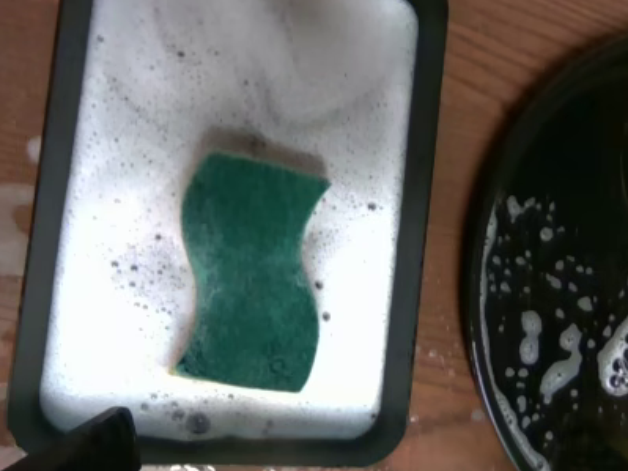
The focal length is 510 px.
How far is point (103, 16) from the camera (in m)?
0.256
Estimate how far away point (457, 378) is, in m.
0.319
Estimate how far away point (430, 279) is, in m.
0.314
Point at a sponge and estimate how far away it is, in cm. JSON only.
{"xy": [252, 271], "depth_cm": 25.5}
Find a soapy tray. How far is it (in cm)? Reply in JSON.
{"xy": [41, 287], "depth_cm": 24.3}
